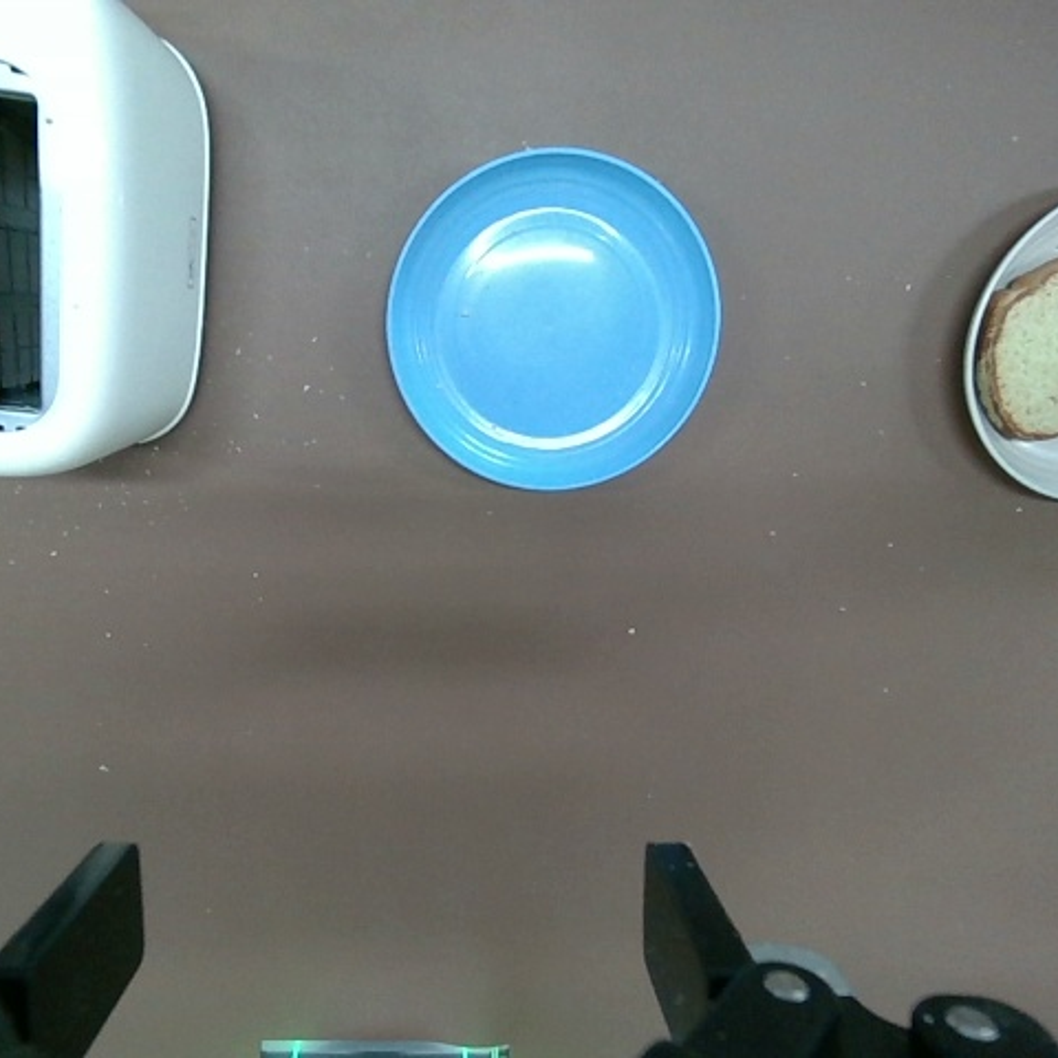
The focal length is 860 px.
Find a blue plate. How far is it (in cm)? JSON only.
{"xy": [554, 325], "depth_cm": 52.3}
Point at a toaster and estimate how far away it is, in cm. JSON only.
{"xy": [62, 115], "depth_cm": 34.4}
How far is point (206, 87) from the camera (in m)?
0.49
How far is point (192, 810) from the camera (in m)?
0.61
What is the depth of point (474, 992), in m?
0.66
